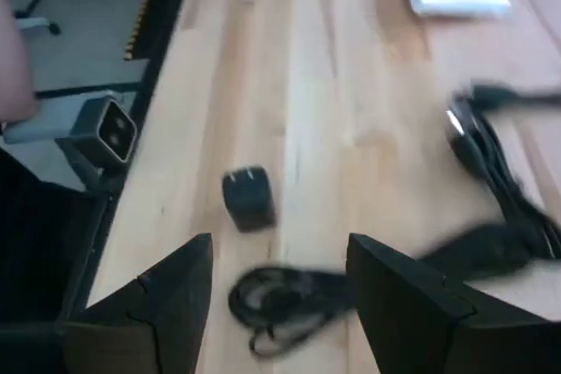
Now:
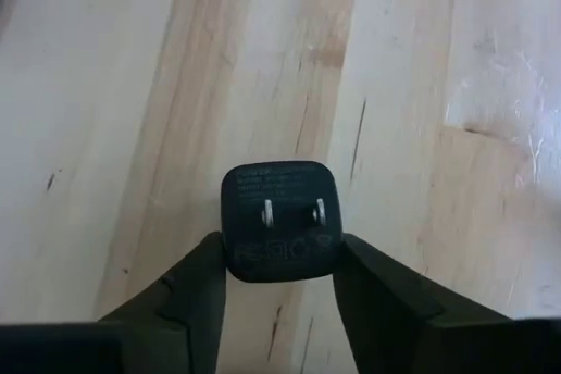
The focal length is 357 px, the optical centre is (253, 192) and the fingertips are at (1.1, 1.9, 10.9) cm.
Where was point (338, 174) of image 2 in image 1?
[289, 182]
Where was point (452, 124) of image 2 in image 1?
[347, 145]
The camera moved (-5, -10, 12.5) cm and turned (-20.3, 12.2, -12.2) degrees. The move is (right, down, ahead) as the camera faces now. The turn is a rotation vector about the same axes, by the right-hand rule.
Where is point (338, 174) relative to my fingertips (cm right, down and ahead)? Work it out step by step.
In image 1: (289, 182)
Lens distortion: small
Without the rotation = (289, 182) rotated by (20.3, -12.2, 12.2) degrees = (228, 49)
Parallax in y = 49 − 174 = -125 px
Pixels from centre = 49 − 192 = -143 px
Depth = (focal length × move down − pixels from centre × move ahead) ÷ parallax = (357 × (-10) − (-143) × 12.5) ÷ (-125) = (-3570 − (-1787.5)) ÷ (-125) = -1782.5 ÷ (-125) = 14.3 cm
Right of the camera = (x − centre x) × depth ÷ focal length = (338 − 253) × 14.3 ÷ 357 = 3.4 cm
Down from the camera = (y − centre y) × depth ÷ focal length = (174 − 192) × 14.3 ÷ 357 = -0.7 cm
From the fingertips = (right, down, depth) − fingertips = (3.4, -0.7, 14.3) − (1.1, 1.9, 10.9) = (2.3, -2.6, 3.4) cm
Between the fingers? no
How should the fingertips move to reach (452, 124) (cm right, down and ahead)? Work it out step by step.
In image 1: (347, 145)
Lens distortion: small
Without the rotation = (347, 145) rotated by (20.3, -12.2, 12.2) degrees = (297, 24)
Parallax in x = 297 − 452 = -155 px
Pixels from centre = 297 − 253 = 44 px
Depth = (focal length × move right − pixels from centre × move ahead) ÷ parallax = (357 × (-5) − 44 × 12.5) ÷ (-155) = (-1785 − 550) ÷ (-155) = -2335 ÷ (-155) = 15.1 cm
Right of the camera = (x − centre x) × depth ÷ focal length = (452 − 253) × 15.1 ÷ 357 = 8.4 cm
Down from the camera = (y − centre y) × depth ÷ focal length = (124 − 192) × 15.1 ÷ 357 = -2.9 cm
From the fingertips = (right, down, depth) − fingertips = (8.4, -2.9, 15.1) − (1.1, 1.9, 10.9) = (7.3, -4.8, 4.2) cm
Between the fingers? no
